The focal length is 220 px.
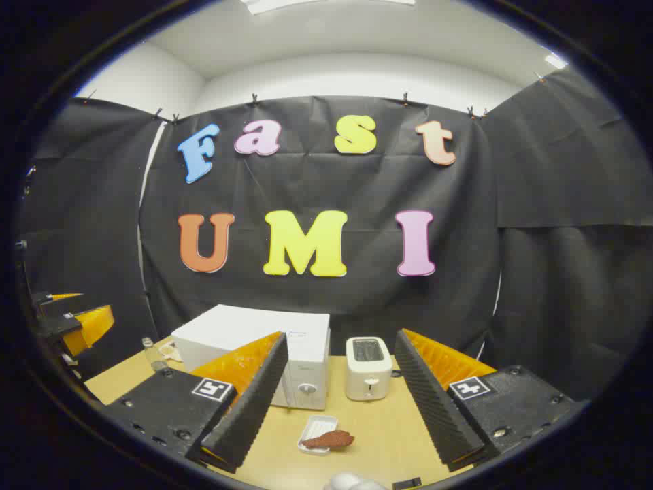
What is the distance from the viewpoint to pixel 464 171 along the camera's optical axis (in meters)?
0.794

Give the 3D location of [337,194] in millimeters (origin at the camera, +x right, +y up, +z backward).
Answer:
(47, 246, -910)

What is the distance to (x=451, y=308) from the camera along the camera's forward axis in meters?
0.836

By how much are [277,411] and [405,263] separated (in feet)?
2.549

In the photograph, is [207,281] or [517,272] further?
[207,281]

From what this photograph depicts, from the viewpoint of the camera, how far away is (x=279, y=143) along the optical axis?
2.986 feet

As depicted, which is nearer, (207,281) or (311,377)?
(311,377)

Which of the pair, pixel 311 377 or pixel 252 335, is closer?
pixel 311 377

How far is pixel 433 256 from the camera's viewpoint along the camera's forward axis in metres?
0.847

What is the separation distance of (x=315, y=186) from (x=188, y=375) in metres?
0.920

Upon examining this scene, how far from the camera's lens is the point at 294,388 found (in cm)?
42.5

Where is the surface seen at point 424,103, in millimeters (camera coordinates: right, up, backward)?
(504, 851, -830)

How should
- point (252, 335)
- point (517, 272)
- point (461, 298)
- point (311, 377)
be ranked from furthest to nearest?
point (461, 298) > point (517, 272) > point (252, 335) > point (311, 377)

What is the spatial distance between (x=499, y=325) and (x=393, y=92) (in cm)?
144.5

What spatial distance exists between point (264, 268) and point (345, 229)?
39.8cm

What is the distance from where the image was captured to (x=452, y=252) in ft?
2.734

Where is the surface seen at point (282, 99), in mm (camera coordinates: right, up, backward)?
(-241, 878, -895)

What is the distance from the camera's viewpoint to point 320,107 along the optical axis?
2.898 ft

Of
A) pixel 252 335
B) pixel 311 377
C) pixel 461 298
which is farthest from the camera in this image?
pixel 461 298

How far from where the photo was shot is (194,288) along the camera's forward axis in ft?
3.041

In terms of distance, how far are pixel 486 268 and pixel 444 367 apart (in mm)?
977

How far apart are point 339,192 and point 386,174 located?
0.227 metres

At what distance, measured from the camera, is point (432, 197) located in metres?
0.833
